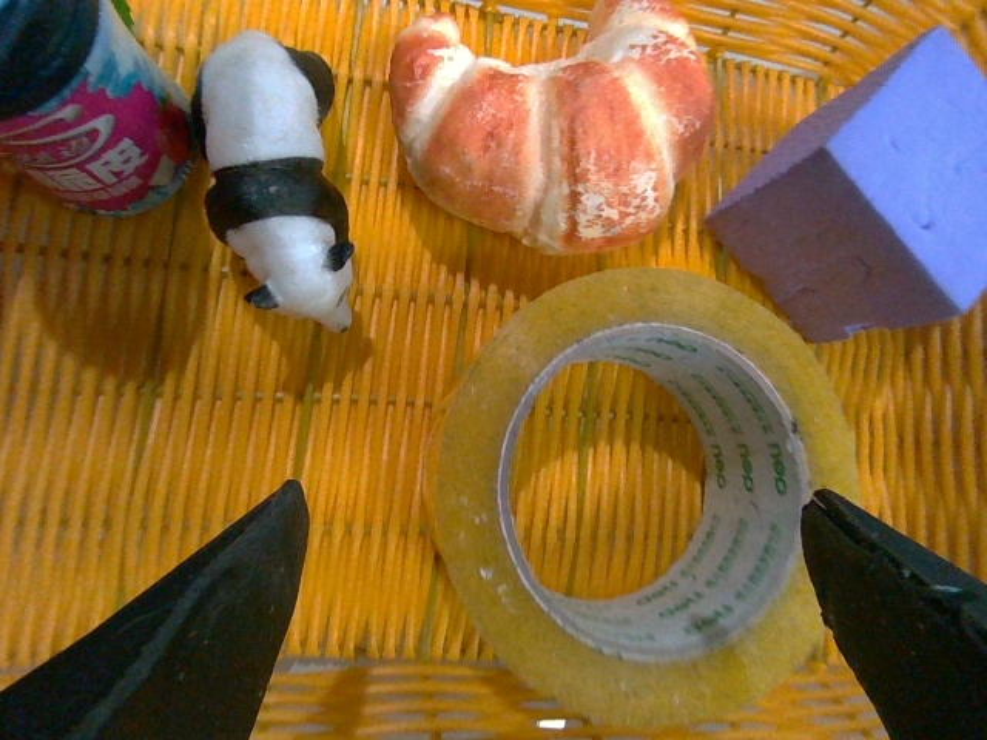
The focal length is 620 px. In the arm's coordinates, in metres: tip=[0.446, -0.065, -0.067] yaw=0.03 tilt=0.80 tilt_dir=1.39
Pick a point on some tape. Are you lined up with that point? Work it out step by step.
Tape: pixel (680, 651)
Spot straight below the gripper: (490, 513)
Error right in the image ≈ 0.048 m
Error up in the image ≈ -0.030 m
Image right, in the arm's axes = (cos(yaw), sin(yaw)) = (cos(0.03), sin(0.03)) = (1.000, 0.030)
Image up, in the arm's axes = (-sin(yaw), cos(yaw)) = (-0.030, 1.000)
Move = error right × image right + error up × image up = 0.048 × (1.000, 0.030) + (-0.030) × (-0.030, 1.000) = (0.049, -0.029) m
New position = tip + move = (0.446, -0.065) + (0.049, -0.029) = (0.495, -0.094) m
Length of the move = √(0.049² + (-0.029)²) = 0.057 m
Lined up (within 0.02 m)? 0.057 ≥ 0.02, so no
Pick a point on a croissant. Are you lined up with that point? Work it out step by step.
Croissant: pixel (563, 154)
Spot straight below the gripper: (490, 513)
Error right in the image ≈ 0.016 m
Error up in the image ≈ 0.092 m
Image right, in the arm's axes = (cos(yaw), sin(yaw)) = (cos(0.03), sin(0.03)) = (1.000, 0.030)
Image up, in the arm's axes = (-sin(yaw), cos(yaw)) = (-0.030, 1.000)
Move = error right × image right + error up × image up = 0.016 × (1.000, 0.030) + 0.092 × (-0.030, 1.000) = (0.013, 0.092) m
New position = tip + move = (0.446, -0.065) + (0.013, 0.092) = (0.459, 0.027) m
Length of the move = √(0.013² + 0.092²) = 0.093 m
Lined up (within 0.02 m)? 0.093 ≥ 0.02, so no
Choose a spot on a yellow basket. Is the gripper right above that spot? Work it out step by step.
Yellow basket: pixel (162, 401)
Spot straight below the gripper: (490, 513)
Error right in the image ≈ -0.086 m
Error up in the image ≈ 0.031 m
Image right, in the arm's axes = (cos(yaw), sin(yaw)) = (cos(0.03), sin(0.03)) = (1.000, 0.030)
Image up, in the arm's axes = (-sin(yaw), cos(yaw)) = (-0.030, 1.000)
Move = error right × image right + error up × image up = -0.086 × (1.000, 0.030) + 0.031 × (-0.030, 1.000) = (-0.087, 0.028) m
New position = tip + move = (0.446, -0.065) + (-0.087, 0.028) = (0.359, -0.037) m
Length of the move = √((-0.087)² + 0.028²) = 0.091 m
Lined up (within 0.02 m)? 0.091 ≥ 0.02, so no
